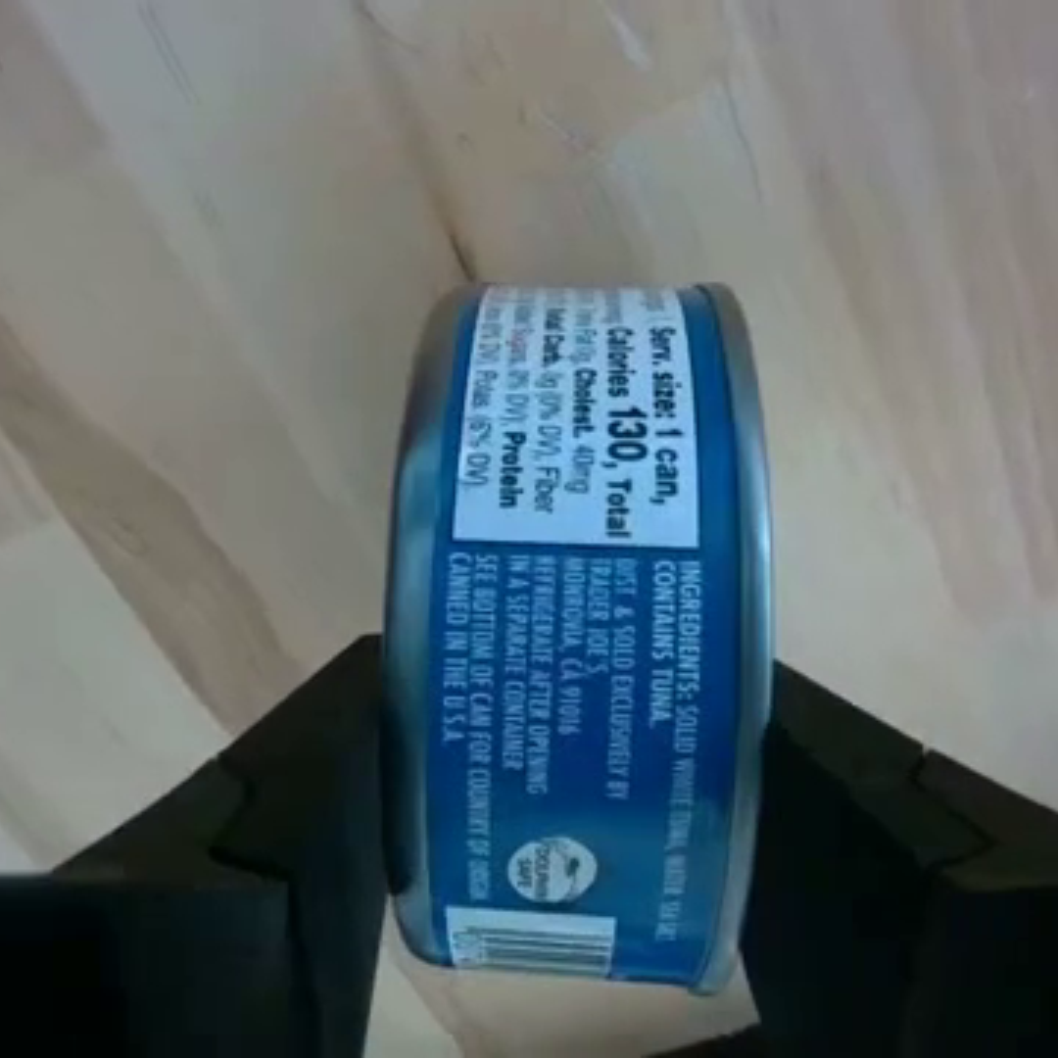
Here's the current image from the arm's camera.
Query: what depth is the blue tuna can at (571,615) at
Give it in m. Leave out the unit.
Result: 0.080
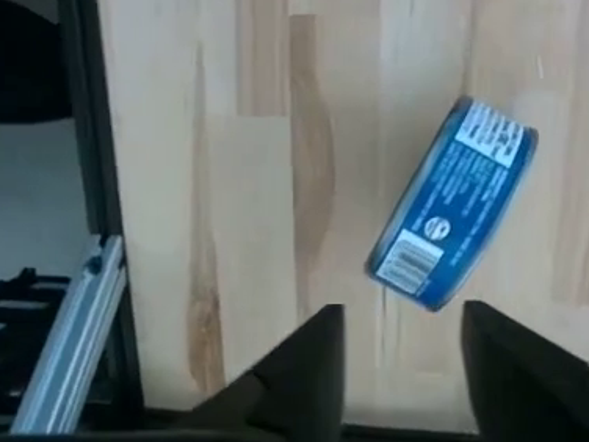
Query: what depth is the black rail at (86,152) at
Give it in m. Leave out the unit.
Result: 0.268
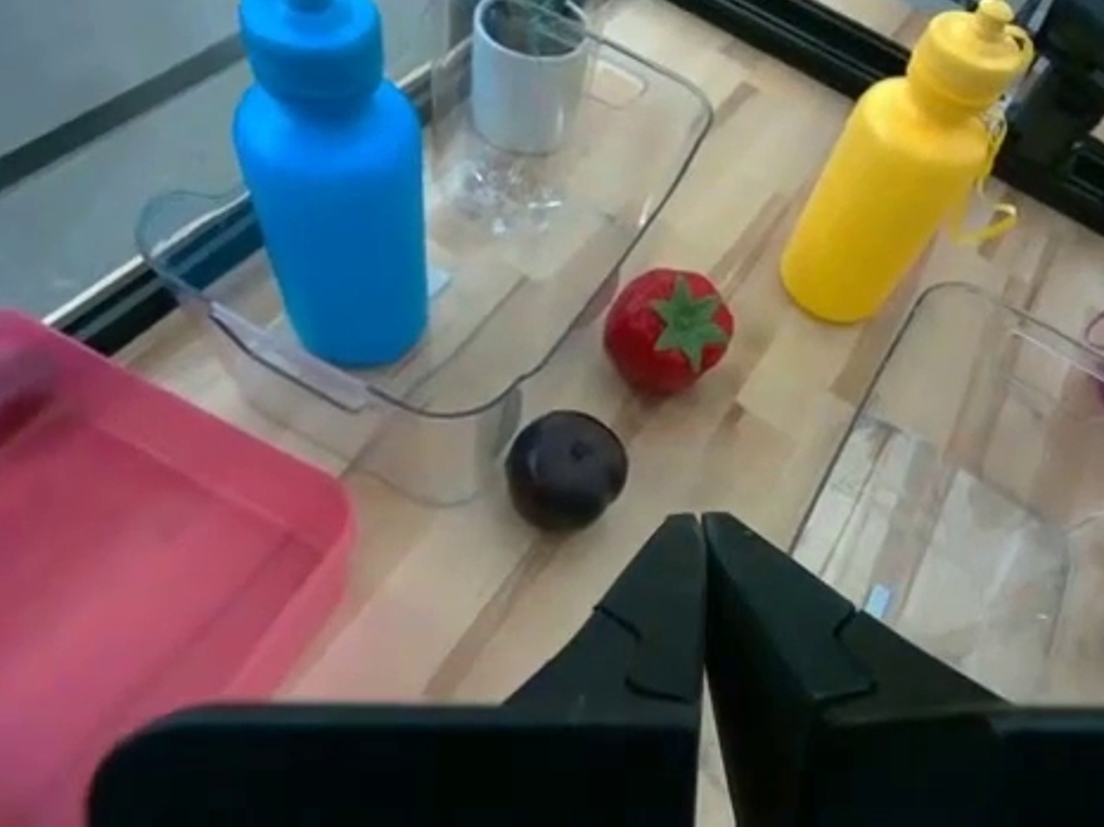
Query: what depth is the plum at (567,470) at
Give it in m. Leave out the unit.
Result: 0.346
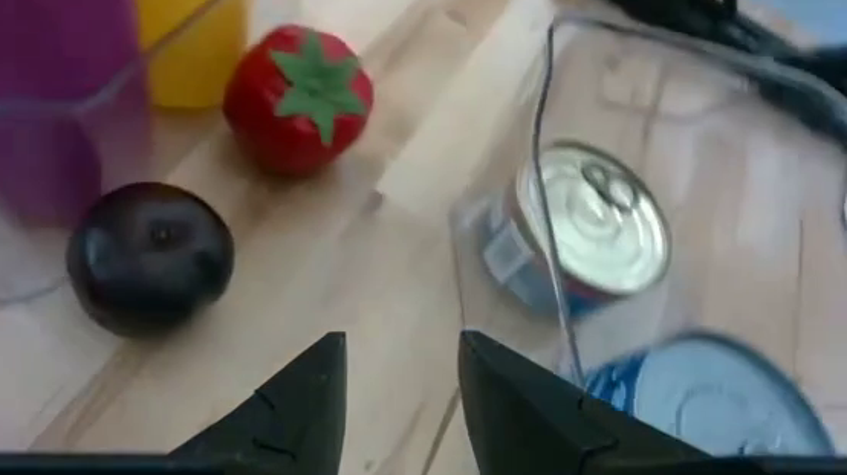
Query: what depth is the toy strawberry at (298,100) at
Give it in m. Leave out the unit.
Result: 0.207
